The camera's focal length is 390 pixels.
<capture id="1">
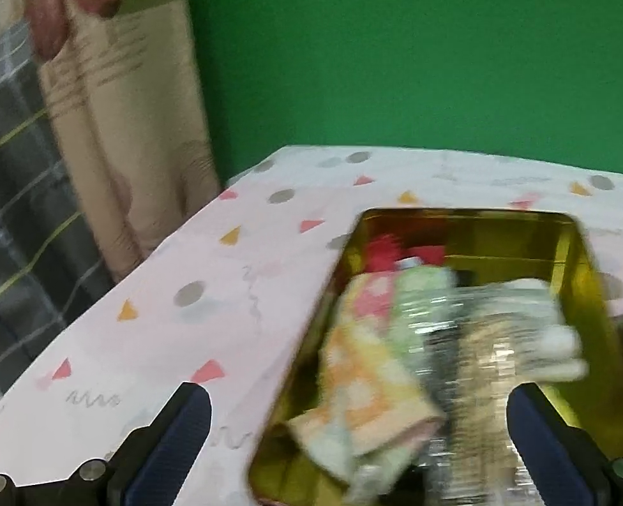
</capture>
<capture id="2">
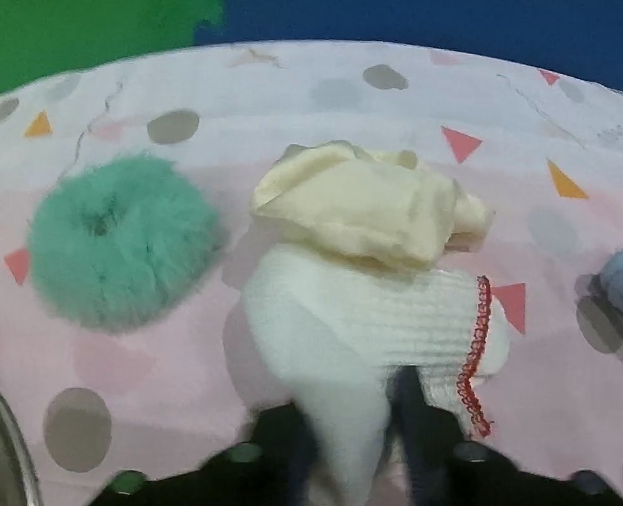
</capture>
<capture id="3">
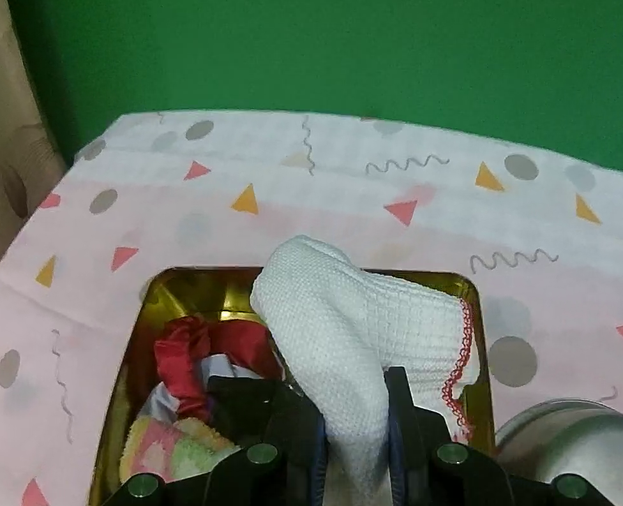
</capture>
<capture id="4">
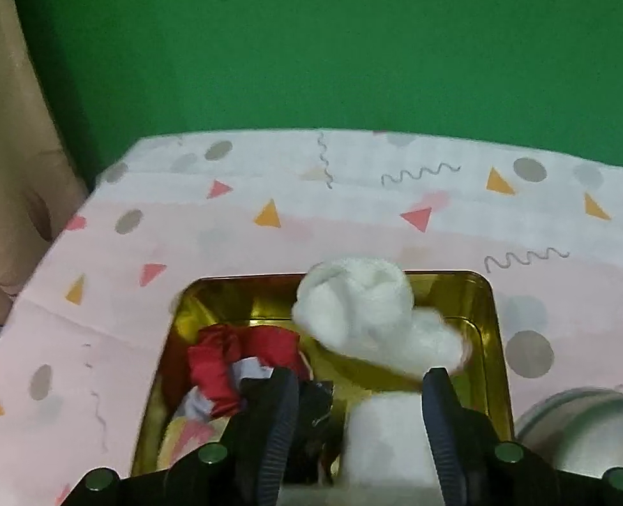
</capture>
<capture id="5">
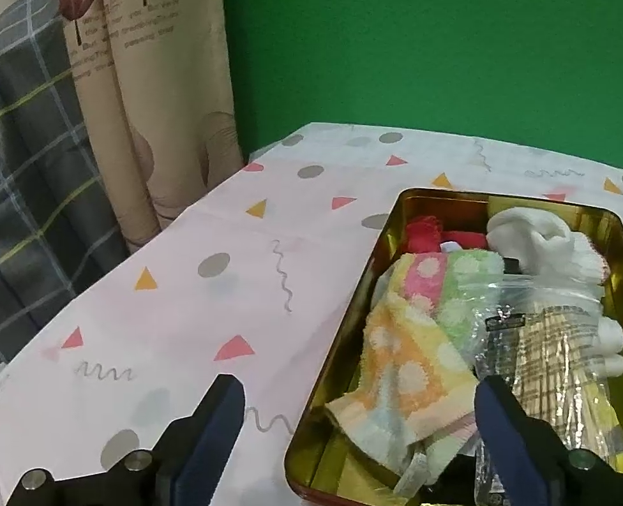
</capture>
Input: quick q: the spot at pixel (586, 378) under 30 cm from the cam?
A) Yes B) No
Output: A
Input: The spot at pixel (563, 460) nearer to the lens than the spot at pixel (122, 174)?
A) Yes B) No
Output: A
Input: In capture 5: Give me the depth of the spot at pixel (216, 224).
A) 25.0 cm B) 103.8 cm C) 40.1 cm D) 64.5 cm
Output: C
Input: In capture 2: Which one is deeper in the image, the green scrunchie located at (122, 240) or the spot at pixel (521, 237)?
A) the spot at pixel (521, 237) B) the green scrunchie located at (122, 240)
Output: A
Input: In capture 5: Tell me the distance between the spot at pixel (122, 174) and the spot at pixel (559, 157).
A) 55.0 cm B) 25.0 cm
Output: A
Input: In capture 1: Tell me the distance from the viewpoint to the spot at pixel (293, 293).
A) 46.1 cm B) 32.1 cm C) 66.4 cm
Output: B
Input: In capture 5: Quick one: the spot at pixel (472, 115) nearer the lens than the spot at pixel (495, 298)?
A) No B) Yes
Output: A
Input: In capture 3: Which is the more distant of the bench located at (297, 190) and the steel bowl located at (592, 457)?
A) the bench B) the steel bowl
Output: A
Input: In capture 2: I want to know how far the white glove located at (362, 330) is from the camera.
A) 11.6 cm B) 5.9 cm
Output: A
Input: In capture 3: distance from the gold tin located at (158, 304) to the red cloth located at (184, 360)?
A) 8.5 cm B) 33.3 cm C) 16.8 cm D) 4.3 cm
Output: D
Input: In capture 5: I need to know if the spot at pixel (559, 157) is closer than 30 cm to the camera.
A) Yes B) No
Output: B
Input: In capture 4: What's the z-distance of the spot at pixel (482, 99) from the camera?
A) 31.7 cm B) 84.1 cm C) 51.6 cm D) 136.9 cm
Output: A
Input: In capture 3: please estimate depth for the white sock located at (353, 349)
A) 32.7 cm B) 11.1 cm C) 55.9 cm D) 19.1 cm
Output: B
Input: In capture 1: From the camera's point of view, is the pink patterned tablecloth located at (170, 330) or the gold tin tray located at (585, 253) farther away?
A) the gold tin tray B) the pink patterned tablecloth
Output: B
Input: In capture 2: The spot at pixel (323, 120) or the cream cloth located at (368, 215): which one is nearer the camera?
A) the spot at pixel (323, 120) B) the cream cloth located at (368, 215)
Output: B
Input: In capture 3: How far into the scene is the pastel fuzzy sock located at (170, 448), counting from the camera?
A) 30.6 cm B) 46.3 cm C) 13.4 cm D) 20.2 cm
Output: C
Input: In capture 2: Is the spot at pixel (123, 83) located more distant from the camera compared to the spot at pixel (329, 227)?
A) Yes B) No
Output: A
